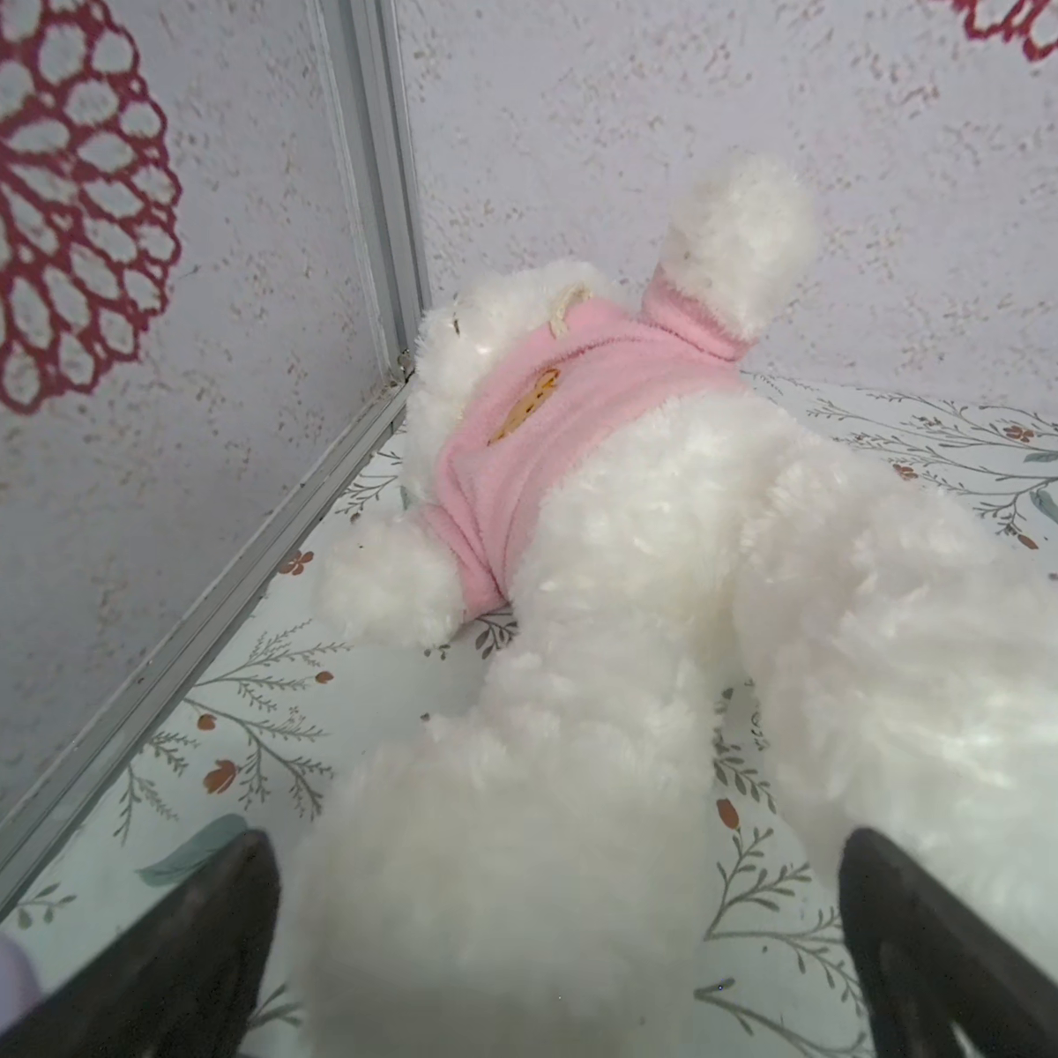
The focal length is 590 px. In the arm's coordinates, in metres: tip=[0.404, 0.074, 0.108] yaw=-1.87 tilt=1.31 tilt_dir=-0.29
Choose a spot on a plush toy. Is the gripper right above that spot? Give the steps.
Plush toy: at (987, 711)
Spot straight below the gripper: (576, 1011)
Offset right in the picture ~ 0.067 m
Offset up in the picture ~ 0.013 m
Picture right, in the arm's axes = (cos(yaw), sin(yaw)) = (cos(-1.87), sin(-1.87)) = (-0.295, -0.956)
Picture up, in the arm's axes = (-sin(yaw), cos(yaw)) = (0.956, -0.295)
Move = offset right * picture right + offset up * picture up = 0.067 * (-0.295, -0.956) + 0.013 * (0.956, -0.295) = (-0.007, -0.068) m
Goal = tip + move = (0.404, 0.074) + (-0.007, -0.068) = (0.397, 0.006) m
Distance to move = sqrt((-0.007)**2 + (-0.068)**2) = 0.068 m
Lined up (within 0.02 m)? 0.068 >= 0.02, so no
